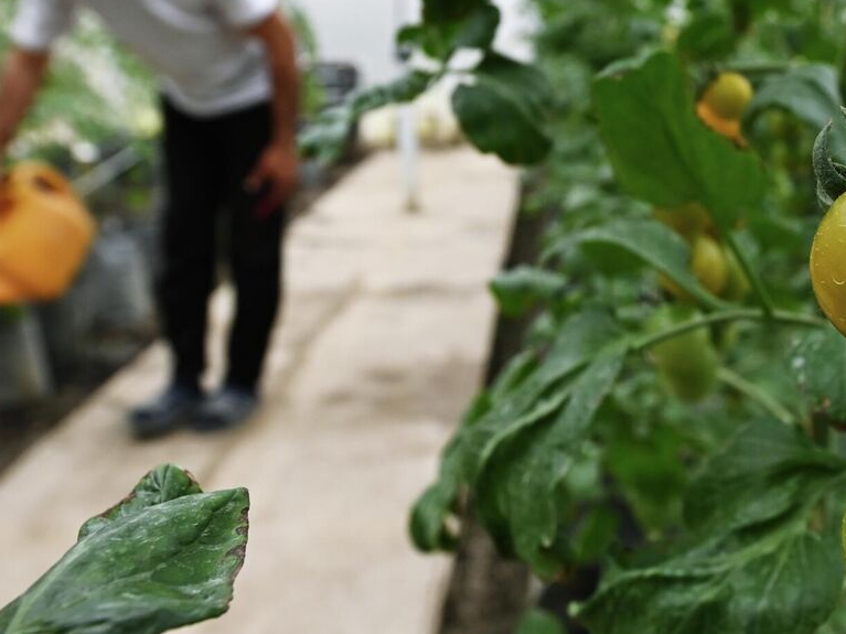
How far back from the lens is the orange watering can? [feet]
11.6

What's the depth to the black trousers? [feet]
12.3

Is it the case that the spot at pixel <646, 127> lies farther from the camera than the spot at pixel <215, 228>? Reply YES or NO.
NO

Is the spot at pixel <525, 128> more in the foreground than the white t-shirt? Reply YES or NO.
YES

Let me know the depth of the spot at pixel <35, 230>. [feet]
11.8

